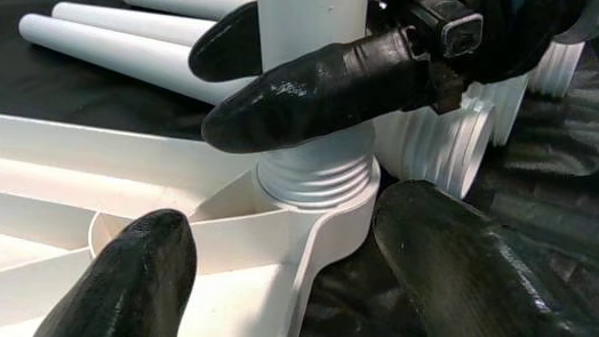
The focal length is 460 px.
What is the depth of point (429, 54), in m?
0.139
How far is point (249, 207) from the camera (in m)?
0.182
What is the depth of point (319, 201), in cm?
16.2
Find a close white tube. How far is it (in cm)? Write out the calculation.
Pixel: (152, 61)
Edges: (127, 74), (140, 36)
Apparent size = √((140 - 127)² + (74 - 36)²) = 40 px
Actual size ≈ 2.6 cm
Depth = focal length · actual size / apparent size = 460 · 2.6 / 40 = 29.9 cm
